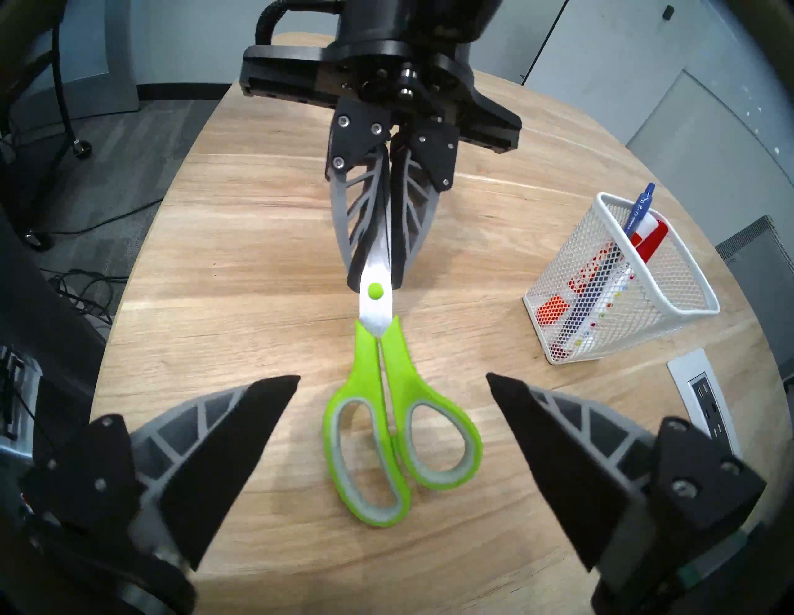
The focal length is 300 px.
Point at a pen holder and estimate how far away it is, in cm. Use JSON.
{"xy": [596, 302], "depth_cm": 18.9}
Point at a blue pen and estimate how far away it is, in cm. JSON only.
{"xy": [640, 208], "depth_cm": 18.9}
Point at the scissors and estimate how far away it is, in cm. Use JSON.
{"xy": [376, 325], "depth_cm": 15.4}
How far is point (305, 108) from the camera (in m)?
0.351
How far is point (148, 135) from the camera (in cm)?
129.4
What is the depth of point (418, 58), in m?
0.112
